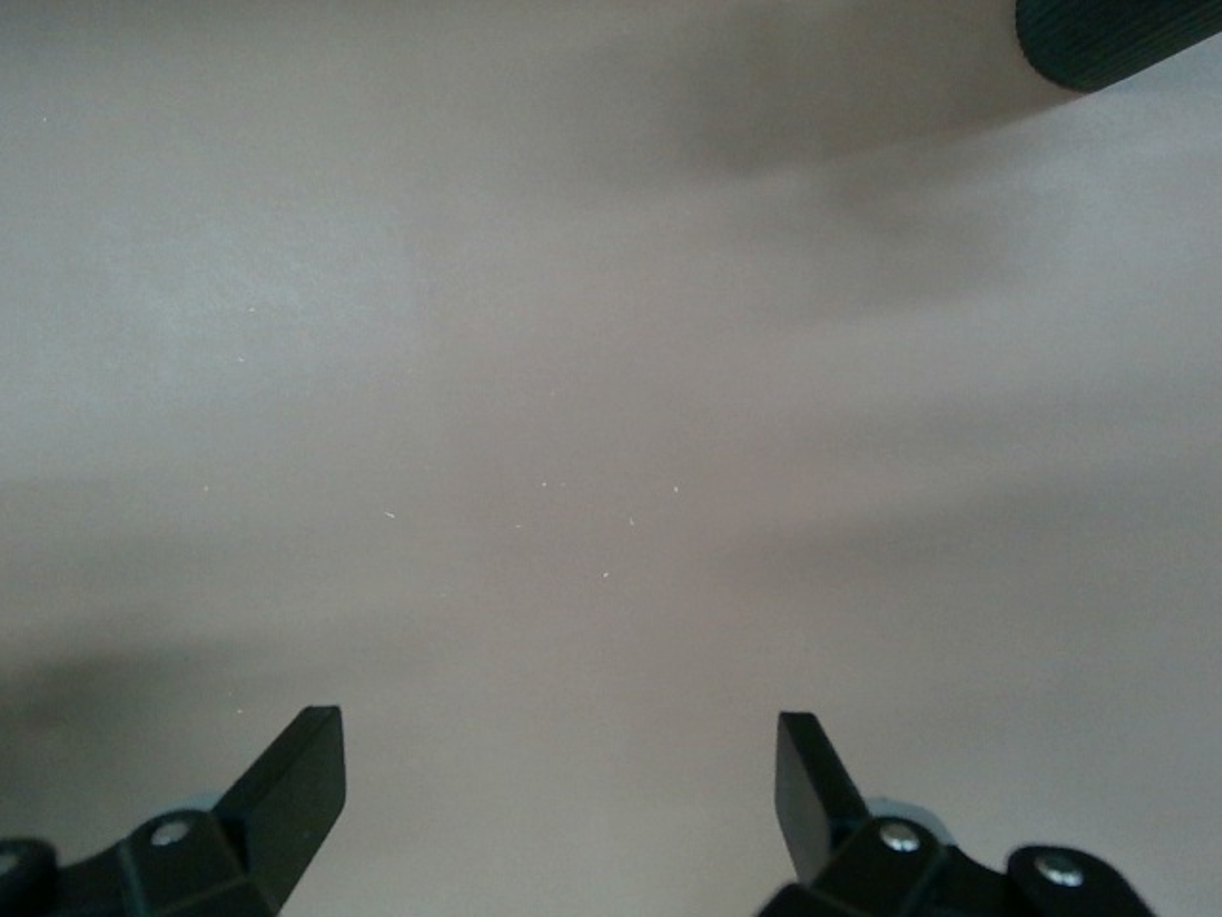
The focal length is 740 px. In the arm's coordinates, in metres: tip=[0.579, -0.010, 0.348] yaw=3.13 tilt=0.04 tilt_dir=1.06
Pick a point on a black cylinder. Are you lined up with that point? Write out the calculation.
Black cylinder: at (1083, 42)
Spot straight below the gripper: (605, 470)
Gap right in the picture ≈ 0.262 m
Gap up in the picture ≈ 0.242 m
Picture right, in the arm's axes = (cos(yaw), sin(yaw)) = (cos(3.13), sin(3.13)) = (-1.000, 0.012)
Picture up, in the arm's axes = (-sin(yaw), cos(yaw)) = (-0.012, -1.000)
Move = gap right × picture right + gap up × picture up = 0.262 × (-1.000, 0.012) + 0.242 × (-0.012, -1.000) = (-0.265, -0.239) m
Goal = tip + move = (0.579, -0.010) + (-0.265, -0.239) = (0.314, -0.249) m
Length of the move = √((-0.265)² + (-0.239)²) = 0.357 m
Lined up (within 0.02 m)? 0.357 ≥ 0.02, so no
